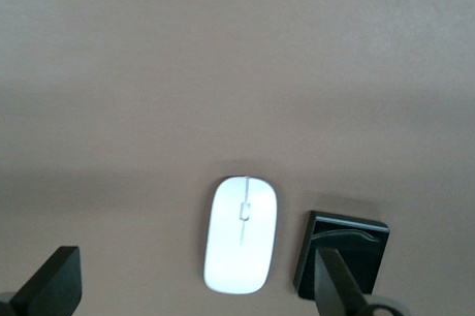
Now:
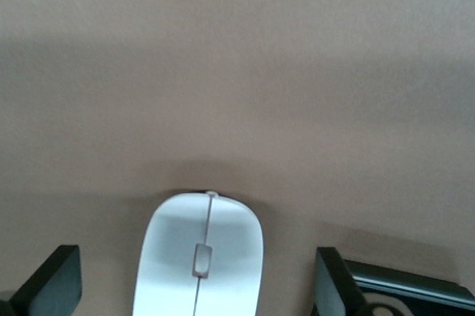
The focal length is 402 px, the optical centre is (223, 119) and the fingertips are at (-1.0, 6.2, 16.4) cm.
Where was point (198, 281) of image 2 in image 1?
[243, 222]
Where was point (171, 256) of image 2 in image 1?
[228, 210]
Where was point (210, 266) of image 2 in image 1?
[249, 214]
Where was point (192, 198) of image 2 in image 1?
[237, 180]
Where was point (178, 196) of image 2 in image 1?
[228, 179]
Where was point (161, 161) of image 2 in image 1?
[218, 162]
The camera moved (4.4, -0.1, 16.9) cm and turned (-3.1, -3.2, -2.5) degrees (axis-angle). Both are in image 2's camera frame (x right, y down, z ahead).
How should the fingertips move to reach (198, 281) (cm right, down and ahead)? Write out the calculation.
In image 1: (243, 222)
Lens distortion: small
Corrected for the turn = (243, 222) rotated by (3.1, 3.2, 2.5) degrees = (261, 201)
Shift in y = 201 - 281 = -80 px
Pixels from centre = 201 - 119 = 82 px
Depth = (focal length × move down - pixels from centre × move ahead) / shift = (402 × (-0.1) - 82 × 16.9) / (-80) = (-40.2 - 1385.8) / (-80) = -1426 / (-80) = 17.8 cm
Right of the camera = (x - centre x) × depth / focal length = (198 - 223) × 17.8 / 402 = -1.1 cm
Down from the camera = (y - centre y) × depth / focal length = (281 - 119) × 17.8 / 402 = 7.2 cm
From the fingertips = (right, down, depth) - fingertips = (-1.1, 7.2, 17.8) - (-1.0, 6.2, 16.4) = (-0.1, 1.0, 1.4) cm
Is that point where the fingertips would close? maybe
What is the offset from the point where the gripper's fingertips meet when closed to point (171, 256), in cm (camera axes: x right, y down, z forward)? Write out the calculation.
In image 1: (228, 210)
Lens distortion: small
Corrected for the turn = (228, 210) rotated by (3.1, 3.2, 2.5) degrees = (247, 188)
Shift in x = 247 - 171 = 76 px
Pixels from centre = 247 - 223 = 24 px
Depth = (focal length × move right - pixels from centre × move ahead) / shift = (402 × 4.4 - 24 × 16.9) / 76 = (1768.8 - 405.6) / 76 = 1363.2 / 76 = 17.9 cm
Right of the camera = (x - centre x) × depth / focal length = (171 - 223) × 17.9 / 402 = -2.3 cm
Down from the camera = (y - centre y) × depth / focal length = (256 - 119) × 17.9 / 402 = 6.1 cm
From the fingertips = (right, down, depth) - fingertips = (-2.3, 6.1, 17.9) - (-1.0, 6.2, 16.4) = (-1.3, -0.1, 1.5) cm
Is that point where the fingertips would close? maybe
